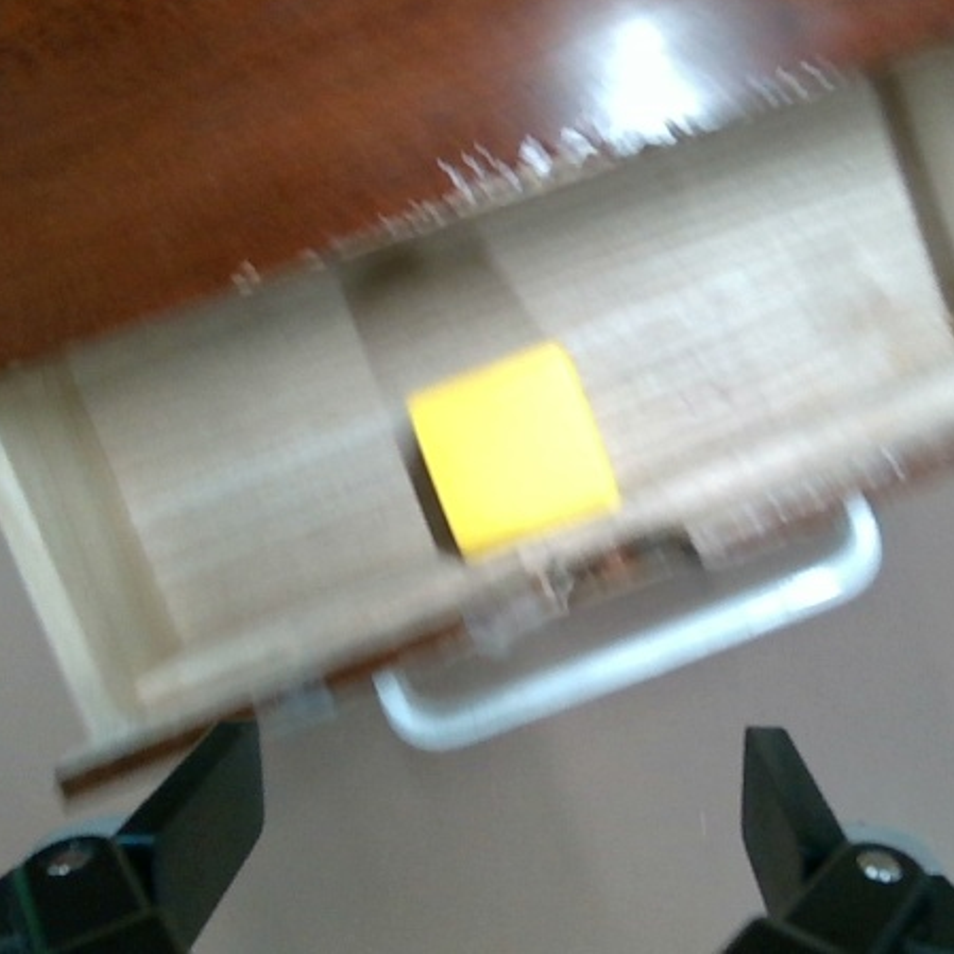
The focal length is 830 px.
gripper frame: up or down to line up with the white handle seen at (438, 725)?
down
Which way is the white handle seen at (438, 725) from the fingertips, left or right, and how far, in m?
0.035 left
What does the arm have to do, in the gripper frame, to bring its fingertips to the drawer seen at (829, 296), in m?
0.103 right, then 0.097 up, then 0.128 forward
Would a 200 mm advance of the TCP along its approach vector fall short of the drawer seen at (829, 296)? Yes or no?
No
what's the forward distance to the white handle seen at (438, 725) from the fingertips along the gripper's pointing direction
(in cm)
14.2
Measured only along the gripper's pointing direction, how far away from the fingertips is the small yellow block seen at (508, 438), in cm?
7.5
